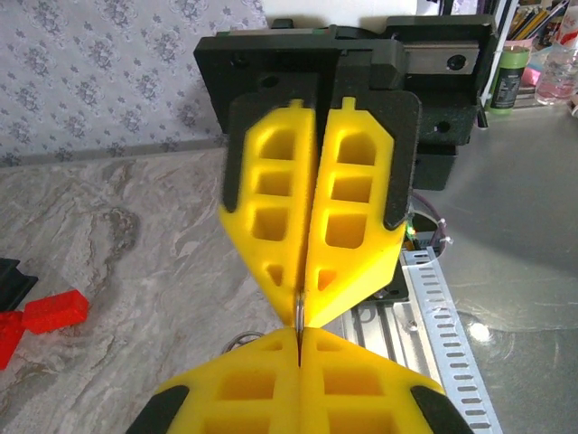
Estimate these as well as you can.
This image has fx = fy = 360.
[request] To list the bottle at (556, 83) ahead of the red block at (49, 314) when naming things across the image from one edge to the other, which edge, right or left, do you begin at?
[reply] right
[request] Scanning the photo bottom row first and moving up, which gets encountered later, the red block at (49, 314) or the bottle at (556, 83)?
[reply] the bottle
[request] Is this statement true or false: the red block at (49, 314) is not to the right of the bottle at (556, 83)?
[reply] true
